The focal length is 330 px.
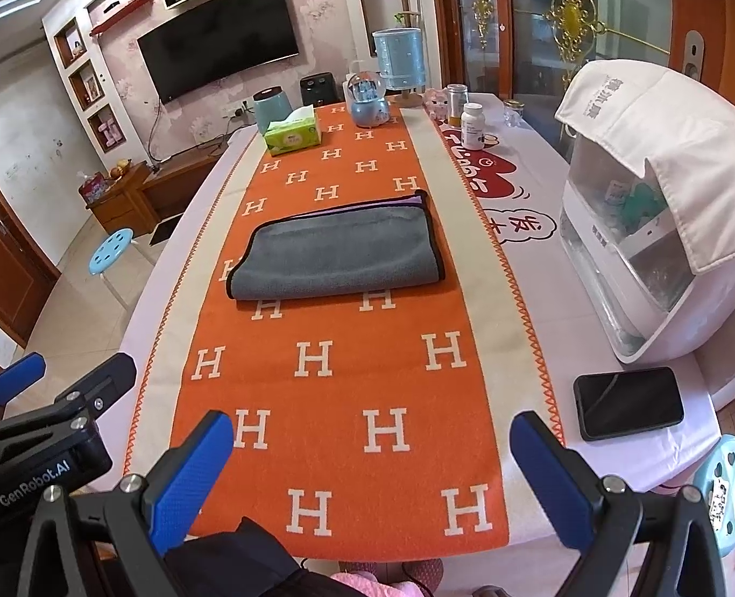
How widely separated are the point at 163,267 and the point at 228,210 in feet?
0.587

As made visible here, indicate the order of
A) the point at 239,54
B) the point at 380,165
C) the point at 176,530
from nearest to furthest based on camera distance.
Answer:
the point at 176,530 < the point at 380,165 < the point at 239,54

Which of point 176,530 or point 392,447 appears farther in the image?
point 392,447

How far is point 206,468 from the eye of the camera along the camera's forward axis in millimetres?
90

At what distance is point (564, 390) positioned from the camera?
0.983 ft

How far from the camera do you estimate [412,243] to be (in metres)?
0.447

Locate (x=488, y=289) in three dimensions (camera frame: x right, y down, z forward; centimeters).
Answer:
(15.4, -1.3, 39.9)

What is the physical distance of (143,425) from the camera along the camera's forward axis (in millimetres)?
344

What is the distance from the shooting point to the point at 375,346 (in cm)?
37.3

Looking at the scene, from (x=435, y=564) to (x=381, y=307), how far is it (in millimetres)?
802

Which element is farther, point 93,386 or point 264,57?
point 264,57

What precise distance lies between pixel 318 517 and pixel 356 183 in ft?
1.810

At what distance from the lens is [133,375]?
0.133 metres

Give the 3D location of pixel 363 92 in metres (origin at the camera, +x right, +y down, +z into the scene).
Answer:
(-0.012, -0.531, 0.727)

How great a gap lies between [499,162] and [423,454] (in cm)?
57.7

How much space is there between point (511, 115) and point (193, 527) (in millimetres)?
1032

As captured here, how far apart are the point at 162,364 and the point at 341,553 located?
0.352 meters

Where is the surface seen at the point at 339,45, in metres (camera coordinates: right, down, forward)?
(-0.190, -1.699, 1.719)

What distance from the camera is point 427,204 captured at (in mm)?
531

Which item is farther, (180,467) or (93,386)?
(93,386)

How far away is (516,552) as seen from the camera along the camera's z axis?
67.9 centimetres

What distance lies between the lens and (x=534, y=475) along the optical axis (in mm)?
86

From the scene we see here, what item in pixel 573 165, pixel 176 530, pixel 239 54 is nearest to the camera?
pixel 176 530
